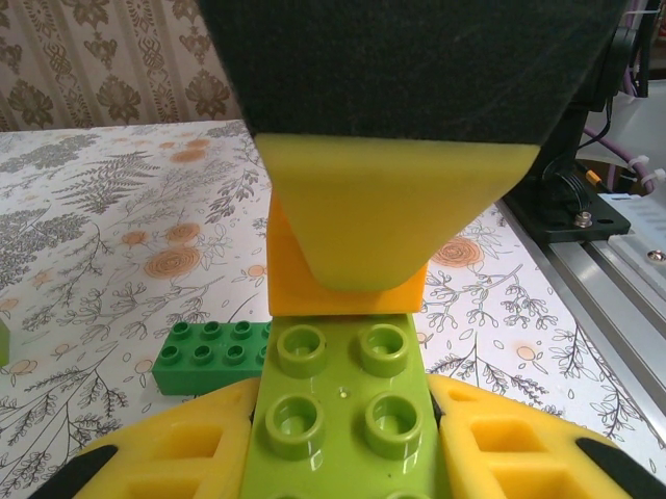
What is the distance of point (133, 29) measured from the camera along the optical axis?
57.2 centimetres

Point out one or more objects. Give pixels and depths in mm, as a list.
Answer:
- lime-green lego brick (343, 400): 71 mm

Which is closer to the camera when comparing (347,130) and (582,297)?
(347,130)

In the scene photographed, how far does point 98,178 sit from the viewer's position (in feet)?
1.405

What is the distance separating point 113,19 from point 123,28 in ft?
0.049

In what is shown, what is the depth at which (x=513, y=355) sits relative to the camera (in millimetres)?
211

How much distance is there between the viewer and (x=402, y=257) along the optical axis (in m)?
0.064

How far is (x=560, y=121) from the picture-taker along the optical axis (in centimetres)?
31.3

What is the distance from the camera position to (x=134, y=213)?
36.0cm

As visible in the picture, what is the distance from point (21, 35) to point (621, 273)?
782 millimetres

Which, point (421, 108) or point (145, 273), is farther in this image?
point (145, 273)

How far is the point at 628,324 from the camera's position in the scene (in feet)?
0.736

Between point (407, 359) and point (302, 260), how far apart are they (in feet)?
0.090

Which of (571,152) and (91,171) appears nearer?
(571,152)

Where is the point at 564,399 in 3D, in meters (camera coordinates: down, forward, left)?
(0.070, 0.188, -0.107)

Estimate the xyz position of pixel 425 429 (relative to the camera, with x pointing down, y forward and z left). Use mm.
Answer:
(30, 66, -15)

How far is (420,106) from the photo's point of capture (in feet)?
0.139

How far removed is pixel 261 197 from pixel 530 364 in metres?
0.260
